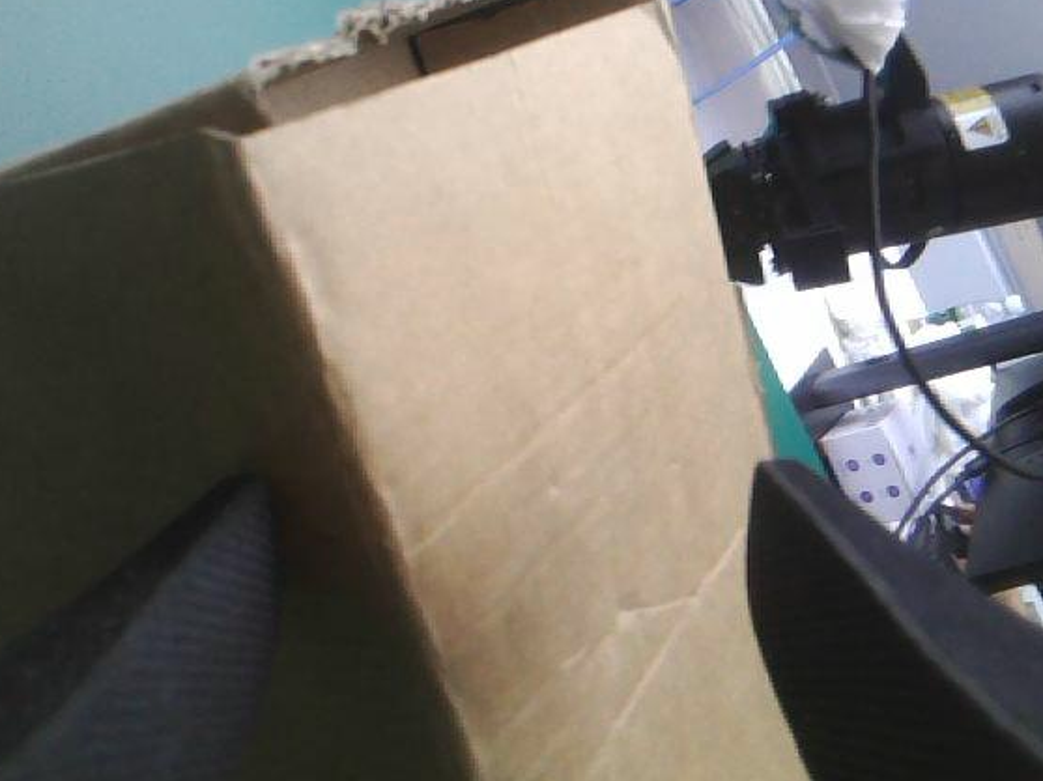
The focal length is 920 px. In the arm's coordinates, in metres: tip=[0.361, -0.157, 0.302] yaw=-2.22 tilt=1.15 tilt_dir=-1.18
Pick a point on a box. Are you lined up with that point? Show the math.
Box: pixel (400, 275)
Spot straight below the gripper: (463, 547)
Gap right in the image ≈ -0.020 m
Gap up in the image ≈ 0.030 m
Image right, in the arm's axes = (cos(yaw), sin(yaw)) = (cos(-2.22), sin(-2.22)) = (-0.605, -0.797)
Image up, in the arm's axes = (-sin(yaw), cos(yaw)) = (0.797, -0.605)
Move = gap right × image right + gap up × image up = -0.020 × (-0.605, -0.797) + 0.030 × (0.797, -0.605) = (0.036, -0.002) m
New position = tip + move = (0.361, -0.157) + (0.036, -0.002) = (0.397, -0.159) m
Length of the move = √(0.036² + (-0.002)²) = 0.036 m
Lined up (within 0.02 m)? 0.036 ≥ 0.02, so no
